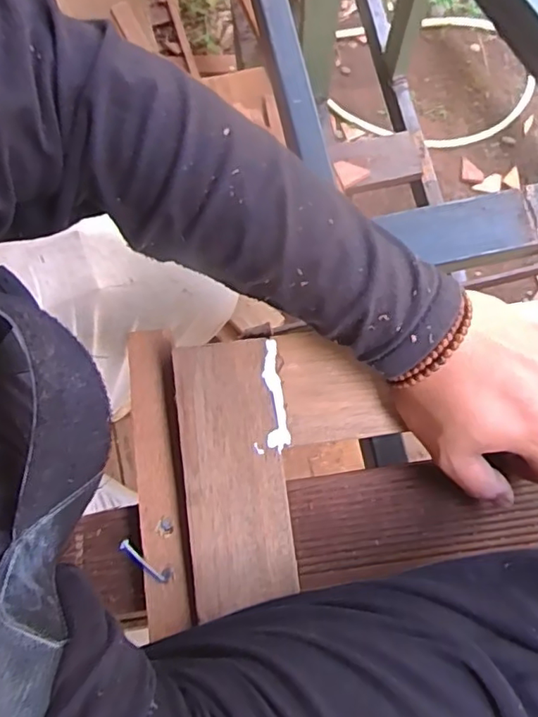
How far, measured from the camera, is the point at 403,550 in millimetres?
361

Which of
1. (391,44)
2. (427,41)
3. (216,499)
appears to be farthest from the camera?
(427,41)

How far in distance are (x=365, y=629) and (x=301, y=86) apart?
47.5 cm

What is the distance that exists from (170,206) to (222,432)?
5.48 inches

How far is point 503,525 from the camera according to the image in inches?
14.28

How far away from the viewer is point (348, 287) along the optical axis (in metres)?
0.288

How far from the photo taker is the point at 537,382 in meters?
0.299

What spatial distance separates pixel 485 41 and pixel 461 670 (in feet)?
6.970

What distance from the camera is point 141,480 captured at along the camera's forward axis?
0.356 m

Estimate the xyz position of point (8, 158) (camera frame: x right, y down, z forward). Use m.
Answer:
(-0.113, -0.087, 0.242)

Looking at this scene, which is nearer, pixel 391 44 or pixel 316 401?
pixel 316 401

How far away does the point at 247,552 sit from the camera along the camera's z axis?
12.91 inches

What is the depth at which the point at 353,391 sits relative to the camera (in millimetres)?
345

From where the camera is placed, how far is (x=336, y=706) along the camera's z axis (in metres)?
0.242

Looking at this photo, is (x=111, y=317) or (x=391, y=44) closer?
(x=111, y=317)

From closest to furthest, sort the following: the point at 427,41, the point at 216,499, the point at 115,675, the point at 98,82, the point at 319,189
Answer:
the point at 115,675
the point at 98,82
the point at 319,189
the point at 216,499
the point at 427,41

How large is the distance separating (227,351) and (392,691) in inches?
7.94

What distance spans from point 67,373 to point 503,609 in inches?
9.36

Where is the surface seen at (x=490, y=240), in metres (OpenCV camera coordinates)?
(0.198, -0.105, 0.498)

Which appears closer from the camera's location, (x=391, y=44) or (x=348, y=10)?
(x=391, y=44)

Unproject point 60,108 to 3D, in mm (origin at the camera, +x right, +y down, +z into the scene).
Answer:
(-94, -113, 251)

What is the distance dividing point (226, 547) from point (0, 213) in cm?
21.6

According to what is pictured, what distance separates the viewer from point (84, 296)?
49.4cm
